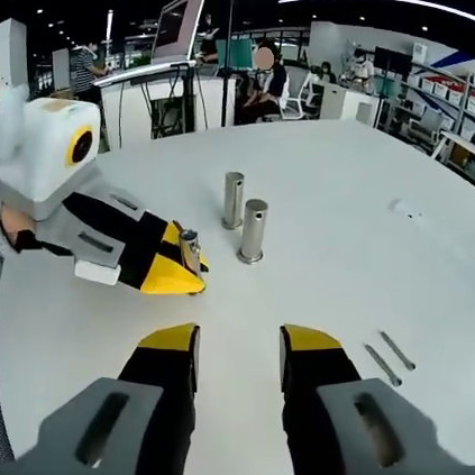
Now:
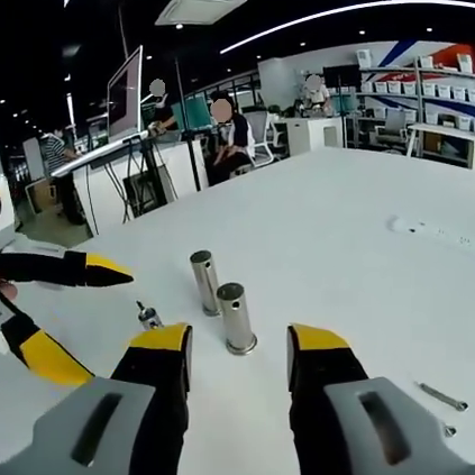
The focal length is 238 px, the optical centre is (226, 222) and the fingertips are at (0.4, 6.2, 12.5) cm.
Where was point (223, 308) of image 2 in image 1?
[247, 217]
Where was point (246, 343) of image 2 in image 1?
[254, 255]
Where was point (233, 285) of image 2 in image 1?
[258, 201]
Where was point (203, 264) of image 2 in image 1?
[235, 182]
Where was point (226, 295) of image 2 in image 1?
[253, 206]
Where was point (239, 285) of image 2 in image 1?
[264, 202]
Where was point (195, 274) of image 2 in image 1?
[226, 190]
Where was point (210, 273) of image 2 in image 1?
[238, 191]
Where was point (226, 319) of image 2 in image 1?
[246, 227]
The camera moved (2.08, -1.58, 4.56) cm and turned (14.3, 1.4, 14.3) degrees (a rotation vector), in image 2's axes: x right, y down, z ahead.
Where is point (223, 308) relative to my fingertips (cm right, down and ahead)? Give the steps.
In image 1: (247, 217)
Lens distortion: too large to triangulate
Depth by eye ≈ 15.8 cm
Right of the camera ≈ -0.2 cm
Down from the camera ≈ 6.0 cm
Offset = (right, down, depth) - fingertips = (-0.2, 6.0, 15.8) - (0.4, 6.2, 12.5) = (-0.6, -0.2, 3.3) cm
Between the fingers? no
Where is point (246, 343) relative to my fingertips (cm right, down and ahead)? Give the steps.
In image 1: (254, 255)
Lens distortion: too large to triangulate
Depth by eye ≈ 17.4 cm
Right of the camera ≈ 1.6 cm
Down from the camera ≈ 9.7 cm
Offset = (right, down, depth) - fingertips = (1.6, 9.7, 17.4) - (0.4, 6.2, 12.5) = (1.2, 3.5, 4.9) cm
Between the fingers? no
